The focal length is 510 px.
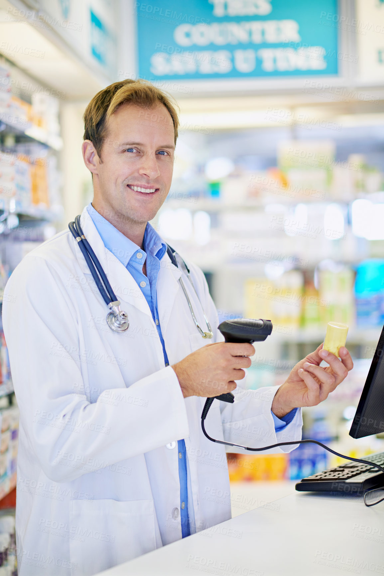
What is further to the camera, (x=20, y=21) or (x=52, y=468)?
(x=20, y=21)

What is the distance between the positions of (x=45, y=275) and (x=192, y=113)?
2.46 m

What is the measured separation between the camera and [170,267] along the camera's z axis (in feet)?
5.28

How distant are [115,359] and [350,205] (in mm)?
2687

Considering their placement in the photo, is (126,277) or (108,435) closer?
(108,435)

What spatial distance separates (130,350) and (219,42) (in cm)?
246

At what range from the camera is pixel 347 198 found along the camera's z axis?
11.3 ft

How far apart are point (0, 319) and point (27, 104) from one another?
109cm

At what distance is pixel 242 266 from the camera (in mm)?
3543

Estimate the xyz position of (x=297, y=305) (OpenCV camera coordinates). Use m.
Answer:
(0.73, 0.12, 3.52)

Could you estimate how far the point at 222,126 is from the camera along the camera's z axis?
3674 millimetres

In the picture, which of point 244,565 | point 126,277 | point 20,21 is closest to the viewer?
point 244,565

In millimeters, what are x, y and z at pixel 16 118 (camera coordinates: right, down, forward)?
(-802, -773, 2336)

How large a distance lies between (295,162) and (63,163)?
5.14 feet

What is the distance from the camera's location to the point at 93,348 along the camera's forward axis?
4.24 feet

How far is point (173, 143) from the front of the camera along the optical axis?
1603 mm

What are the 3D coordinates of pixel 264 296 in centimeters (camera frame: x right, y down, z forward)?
(50, 6, 357)

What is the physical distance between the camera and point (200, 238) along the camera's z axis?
12.0 feet

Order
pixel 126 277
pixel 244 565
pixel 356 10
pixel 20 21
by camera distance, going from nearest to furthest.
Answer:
pixel 244 565, pixel 126 277, pixel 20 21, pixel 356 10

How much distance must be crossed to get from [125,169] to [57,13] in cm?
135

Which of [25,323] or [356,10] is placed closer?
[25,323]

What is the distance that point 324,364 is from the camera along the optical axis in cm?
316

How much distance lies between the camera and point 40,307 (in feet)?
4.03
